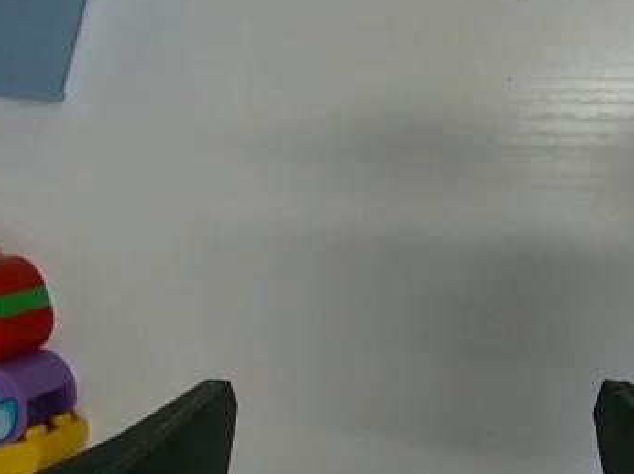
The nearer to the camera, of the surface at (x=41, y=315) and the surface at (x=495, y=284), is the surface at (x=495, y=284).
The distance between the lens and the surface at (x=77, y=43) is 13.4 inches.
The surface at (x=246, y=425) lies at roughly 12.9 inches from the camera.
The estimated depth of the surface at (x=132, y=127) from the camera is 13.2 inches.
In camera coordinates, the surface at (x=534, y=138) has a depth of 10.3 inches.
